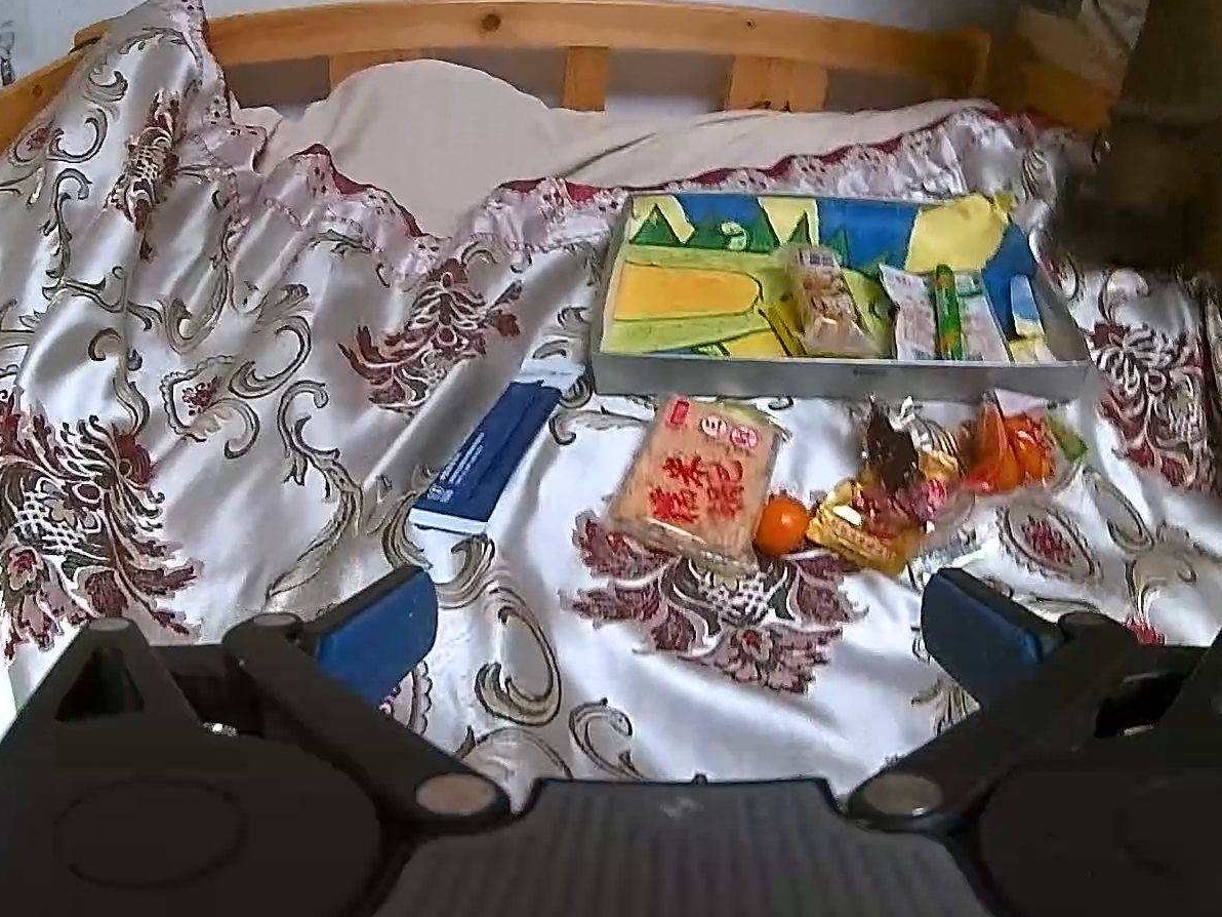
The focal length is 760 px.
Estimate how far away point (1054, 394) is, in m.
0.500
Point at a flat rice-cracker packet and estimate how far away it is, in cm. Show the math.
Pixel: (698, 476)
Edge pixels: (641, 450), (765, 502)
Span in the image = sqrt((765 - 641)**2 + (502 - 450)**2) = 134 px
Real span ~ 7.5 cm
Depth = focal length * real span / span in the image = 760 * 7.5 / 134 = 42.5 cm
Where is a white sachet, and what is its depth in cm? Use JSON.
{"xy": [917, 317], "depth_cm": 56.3}
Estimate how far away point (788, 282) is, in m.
0.626
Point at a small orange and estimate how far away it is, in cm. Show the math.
Pixel: (783, 525)
Edge pixels: (773, 557), (792, 497)
Span in the image = sqrt((792 - 773)**2 + (557 - 497)**2) = 63 px
Real span ~ 3.5 cm
Depth = focal length * real span / span in the image = 760 * 3.5 / 63 = 42.2 cm
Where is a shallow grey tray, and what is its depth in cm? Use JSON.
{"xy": [840, 379], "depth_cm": 49.7}
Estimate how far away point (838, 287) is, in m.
0.541
